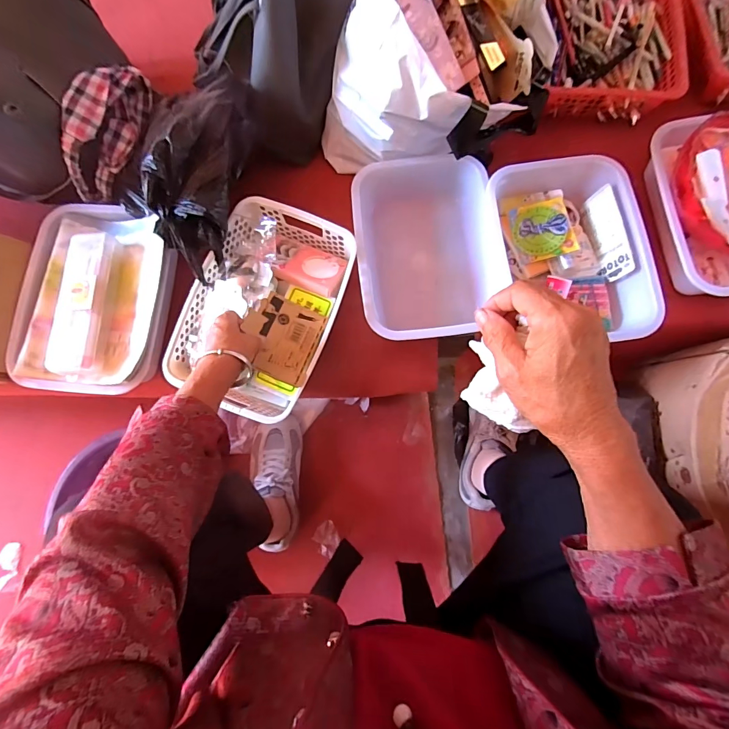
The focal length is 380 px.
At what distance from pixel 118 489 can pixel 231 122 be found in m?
0.50

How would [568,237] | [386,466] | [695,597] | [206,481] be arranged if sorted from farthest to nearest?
[386,466] → [568,237] → [206,481] → [695,597]

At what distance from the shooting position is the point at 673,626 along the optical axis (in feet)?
0.75

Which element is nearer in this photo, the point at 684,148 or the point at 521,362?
the point at 521,362

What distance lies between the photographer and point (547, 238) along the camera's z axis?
1.954 ft

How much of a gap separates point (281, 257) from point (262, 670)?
508mm

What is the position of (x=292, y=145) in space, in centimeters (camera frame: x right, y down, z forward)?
(-12.0, -36.7, 63.7)

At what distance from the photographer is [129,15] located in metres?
0.84

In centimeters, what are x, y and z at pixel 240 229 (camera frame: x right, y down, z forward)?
(-18.7, -20.4, 57.5)

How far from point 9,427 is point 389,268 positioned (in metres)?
0.86

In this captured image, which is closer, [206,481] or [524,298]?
[524,298]

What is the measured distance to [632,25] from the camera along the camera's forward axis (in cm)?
63.0

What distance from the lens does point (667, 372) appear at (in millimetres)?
645

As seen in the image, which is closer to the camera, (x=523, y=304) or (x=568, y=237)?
(x=523, y=304)

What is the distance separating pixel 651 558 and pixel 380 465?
53.3cm

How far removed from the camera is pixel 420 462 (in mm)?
741

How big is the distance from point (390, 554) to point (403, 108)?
28.04 inches

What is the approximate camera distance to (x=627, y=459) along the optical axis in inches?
9.12

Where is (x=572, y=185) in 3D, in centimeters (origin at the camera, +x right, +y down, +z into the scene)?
(33.7, -29.1, 61.6)

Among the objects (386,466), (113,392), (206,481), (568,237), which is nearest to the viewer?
(206,481)

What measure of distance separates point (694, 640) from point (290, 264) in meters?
0.56

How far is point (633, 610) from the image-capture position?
235mm

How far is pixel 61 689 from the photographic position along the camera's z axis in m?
0.17
